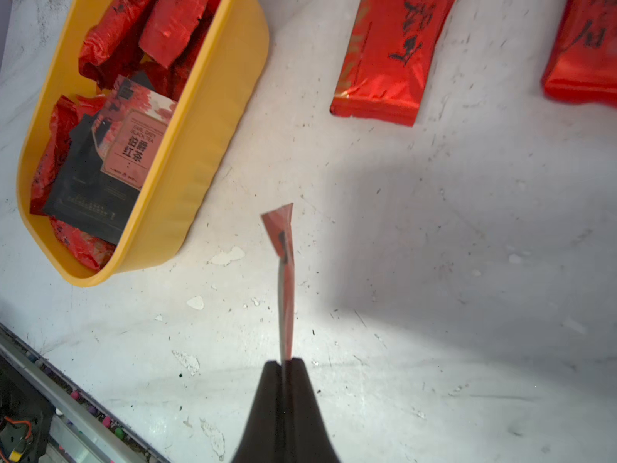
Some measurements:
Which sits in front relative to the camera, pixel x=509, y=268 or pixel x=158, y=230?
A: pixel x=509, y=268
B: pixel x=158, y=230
A
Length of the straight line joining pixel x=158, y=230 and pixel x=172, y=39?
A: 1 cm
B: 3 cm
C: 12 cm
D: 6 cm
C
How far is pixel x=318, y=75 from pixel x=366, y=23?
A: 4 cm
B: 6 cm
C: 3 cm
A
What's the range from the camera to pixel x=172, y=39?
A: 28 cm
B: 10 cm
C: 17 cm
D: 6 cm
C
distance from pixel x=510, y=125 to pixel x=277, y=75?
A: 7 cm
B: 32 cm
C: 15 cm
C
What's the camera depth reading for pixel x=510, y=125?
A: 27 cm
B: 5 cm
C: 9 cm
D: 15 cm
D
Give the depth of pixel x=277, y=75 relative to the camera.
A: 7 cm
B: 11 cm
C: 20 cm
C
